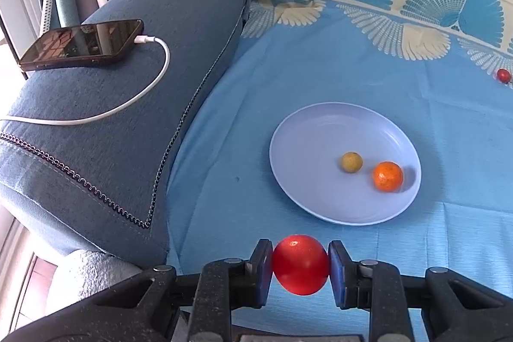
In the camera image, which way does the gripper travel when it goes straight from the small orange at (387, 176) over to the phone: left or right?
Answer:
Left
Shifting the small orange at (387, 176) which way, right or left in the camera view, would widen the horizontal gap between it and the phone?
Answer:
Right
Is the longan lost if only the right half of the frame is kept?
Answer:
No
Where should a text box go to avoid covering the longan, right or left?
Answer:
Left
If a level laser beam moves downward across the image from its top, which of the phone or the tomato at (300, 270) does it cross first?
Answer:
The phone
